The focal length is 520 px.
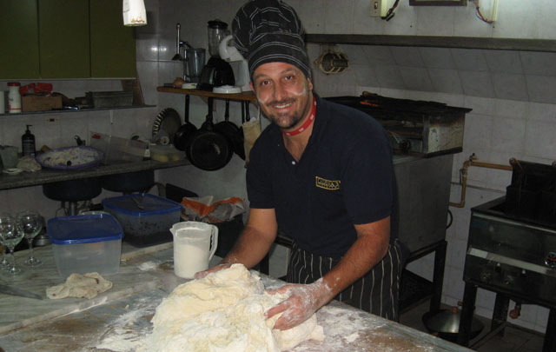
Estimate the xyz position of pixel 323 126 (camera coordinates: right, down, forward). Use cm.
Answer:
(16, -17, 178)

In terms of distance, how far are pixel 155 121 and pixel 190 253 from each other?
9.78 ft

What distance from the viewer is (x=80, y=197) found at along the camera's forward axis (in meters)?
3.79

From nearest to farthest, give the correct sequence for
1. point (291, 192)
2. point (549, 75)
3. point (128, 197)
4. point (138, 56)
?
point (291, 192) → point (128, 197) → point (549, 75) → point (138, 56)

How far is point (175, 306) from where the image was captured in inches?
56.1

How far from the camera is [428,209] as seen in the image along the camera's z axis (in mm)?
3182

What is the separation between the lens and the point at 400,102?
328 cm

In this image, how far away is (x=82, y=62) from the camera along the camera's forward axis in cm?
389

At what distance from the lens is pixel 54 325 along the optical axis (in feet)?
4.96

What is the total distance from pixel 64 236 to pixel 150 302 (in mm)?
406

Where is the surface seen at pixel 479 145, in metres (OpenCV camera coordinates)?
(1.29, -0.19, 3.28)

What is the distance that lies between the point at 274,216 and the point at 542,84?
1835mm

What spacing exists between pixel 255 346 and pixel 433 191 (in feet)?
7.12

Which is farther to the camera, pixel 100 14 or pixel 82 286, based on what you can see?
pixel 100 14

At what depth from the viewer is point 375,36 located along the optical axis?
291cm

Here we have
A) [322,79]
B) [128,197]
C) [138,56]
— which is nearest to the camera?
[128,197]

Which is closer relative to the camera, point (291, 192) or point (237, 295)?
point (237, 295)

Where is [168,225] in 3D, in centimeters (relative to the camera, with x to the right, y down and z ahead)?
(-47, 21, 222)

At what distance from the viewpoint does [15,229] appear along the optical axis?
1845 mm

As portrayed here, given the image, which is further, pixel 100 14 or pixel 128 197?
pixel 100 14

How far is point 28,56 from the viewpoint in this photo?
3602mm

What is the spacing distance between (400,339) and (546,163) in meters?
2.09

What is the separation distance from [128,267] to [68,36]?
2507mm
